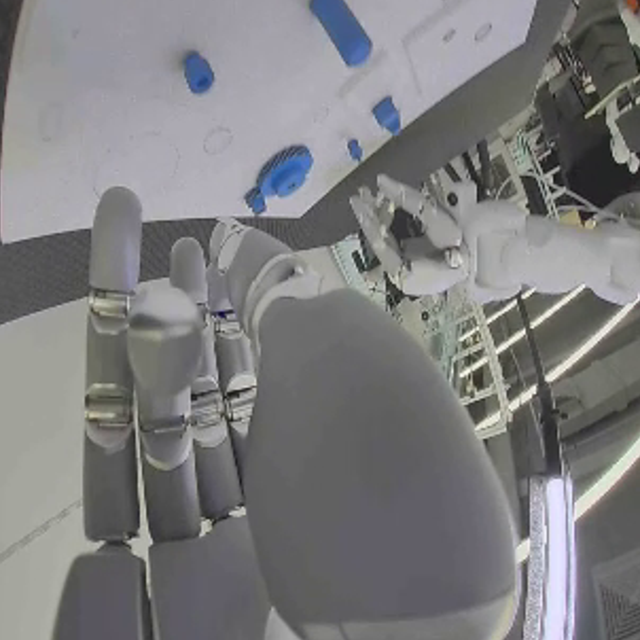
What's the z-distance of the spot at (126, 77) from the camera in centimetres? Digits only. 10.6
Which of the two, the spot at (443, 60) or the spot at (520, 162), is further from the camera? spot at (520, 162)
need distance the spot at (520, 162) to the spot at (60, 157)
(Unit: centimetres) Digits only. 359.0
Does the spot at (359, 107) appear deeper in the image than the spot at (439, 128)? no
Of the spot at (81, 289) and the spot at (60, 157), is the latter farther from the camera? no
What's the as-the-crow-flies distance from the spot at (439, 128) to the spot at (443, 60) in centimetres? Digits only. 19.6
